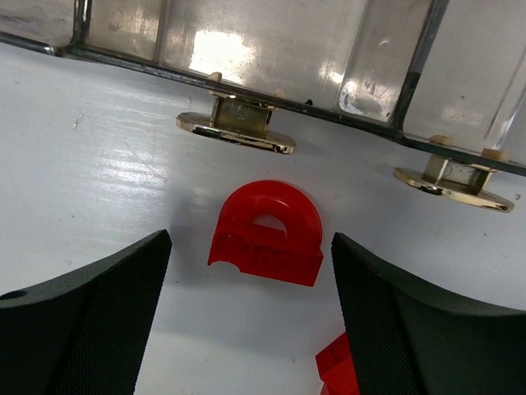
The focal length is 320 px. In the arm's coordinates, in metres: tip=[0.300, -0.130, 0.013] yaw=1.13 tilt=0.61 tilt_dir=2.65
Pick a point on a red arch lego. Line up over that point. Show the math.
Red arch lego: at (267, 234)
Going straight down, the gripper lands at: (248, 237)
Offset right in the picture ≈ 0.009 m
Offset up in the picture ≈ 0.003 m
Picture right, in the arm's axes = (cos(yaw), sin(yaw)) = (cos(1.13), sin(1.13)) = (0.427, 0.904)
Picture up, in the arm's axes = (-sin(yaw), cos(yaw)) = (-0.904, 0.427)
Move = offset right × picture right + offset up × picture up = 0.009 × (0.427, 0.904) + 0.003 × (-0.904, 0.427) = (0.001, 0.009) m
New position = tip + move = (0.300, -0.130) + (0.001, 0.009) = (0.301, -0.121) m
Length of the move = √(0.001² + 0.009²) = 0.009 m
Lined up to begin with (within 0.02 m)? 0.009 < 0.02, so yes
